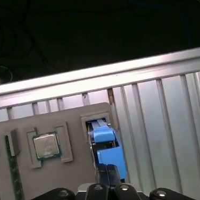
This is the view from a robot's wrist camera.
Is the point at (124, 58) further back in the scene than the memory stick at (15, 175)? yes
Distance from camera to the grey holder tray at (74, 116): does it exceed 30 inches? no
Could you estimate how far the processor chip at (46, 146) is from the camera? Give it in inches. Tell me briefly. The depth of the processor chip at (46, 146) is 12.1 inches.
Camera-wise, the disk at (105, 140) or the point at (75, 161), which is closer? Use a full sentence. Out of the disk at (105, 140) and the point at (75, 161), closest to the camera is the disk at (105, 140).
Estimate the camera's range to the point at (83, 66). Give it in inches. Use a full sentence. Along the camera's viewing axis, the point at (83, 66) is 45.8 inches out.
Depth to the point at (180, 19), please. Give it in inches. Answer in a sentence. The distance from the camera to the point at (180, 19) comes out to 47.1 inches.
